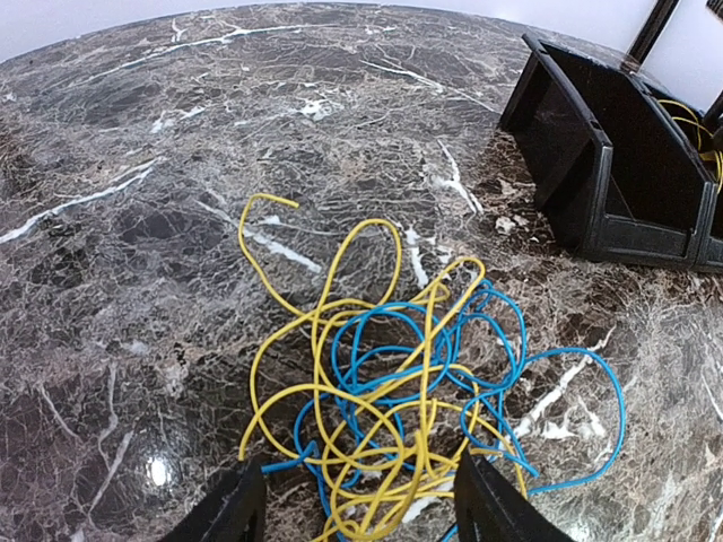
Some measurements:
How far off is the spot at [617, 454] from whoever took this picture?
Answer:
That's 16.2cm.
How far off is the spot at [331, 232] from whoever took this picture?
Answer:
That's 21.2cm.
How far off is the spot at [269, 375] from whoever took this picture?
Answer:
That's 16.7cm.
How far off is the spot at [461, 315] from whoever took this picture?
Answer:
That's 19.6cm.
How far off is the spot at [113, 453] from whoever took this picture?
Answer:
That's 13.5cm.
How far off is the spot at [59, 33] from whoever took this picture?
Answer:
That's 33.0cm.
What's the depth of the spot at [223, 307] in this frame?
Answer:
Estimated at 18.0cm.
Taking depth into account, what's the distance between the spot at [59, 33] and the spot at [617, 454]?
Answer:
Looks like 68.0cm.
